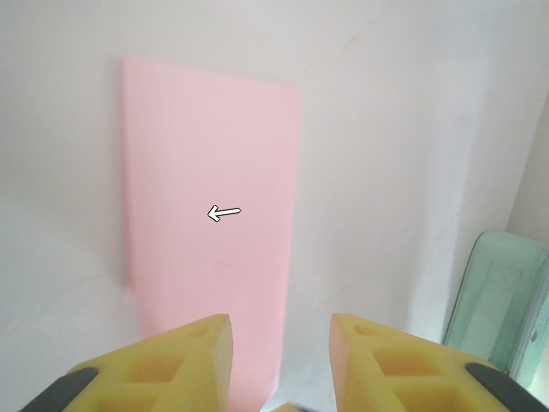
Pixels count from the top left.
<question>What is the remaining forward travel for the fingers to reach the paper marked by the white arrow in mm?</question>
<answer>80</answer>
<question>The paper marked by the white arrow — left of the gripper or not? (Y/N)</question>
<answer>Y</answer>
